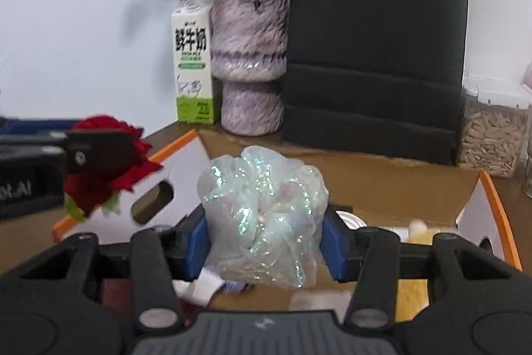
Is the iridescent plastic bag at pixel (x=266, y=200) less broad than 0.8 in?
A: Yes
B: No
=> B
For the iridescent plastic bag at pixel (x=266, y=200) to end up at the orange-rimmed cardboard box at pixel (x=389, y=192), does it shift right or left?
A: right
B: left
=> A
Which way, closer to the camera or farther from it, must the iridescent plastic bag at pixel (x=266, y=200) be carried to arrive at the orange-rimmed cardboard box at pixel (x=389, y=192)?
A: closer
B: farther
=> B
